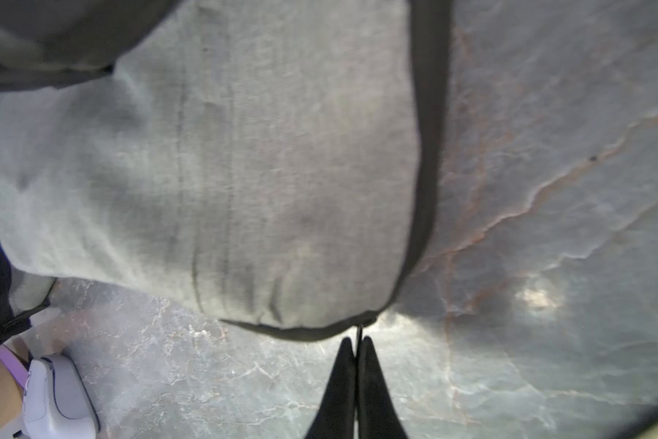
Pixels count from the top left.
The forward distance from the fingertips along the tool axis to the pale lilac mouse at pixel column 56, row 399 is 8.6 centimetres.
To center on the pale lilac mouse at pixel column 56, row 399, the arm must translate left.
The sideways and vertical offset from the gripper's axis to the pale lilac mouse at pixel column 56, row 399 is 30.9 centimetres left and 18.7 centimetres down.
